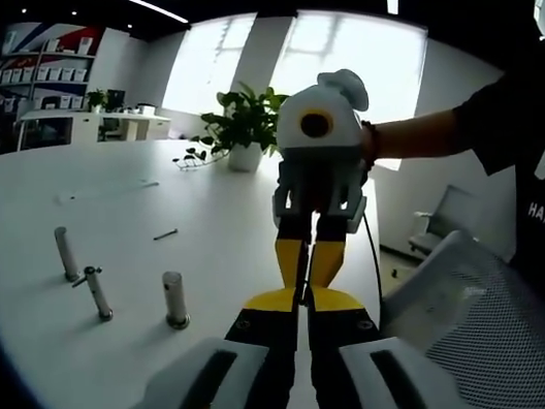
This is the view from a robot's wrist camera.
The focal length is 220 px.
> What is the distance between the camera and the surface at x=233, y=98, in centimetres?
It's about 78.1 centimetres away.
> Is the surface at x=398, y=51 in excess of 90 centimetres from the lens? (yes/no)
Yes.
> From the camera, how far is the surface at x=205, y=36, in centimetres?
It's roughly 309.7 centimetres from the lens.
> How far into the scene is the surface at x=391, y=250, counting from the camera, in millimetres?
The depth is 2263 millimetres.
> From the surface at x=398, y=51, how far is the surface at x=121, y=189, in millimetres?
Approximately 2939 millimetres.
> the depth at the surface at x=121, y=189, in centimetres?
About 43.4 centimetres from the camera.
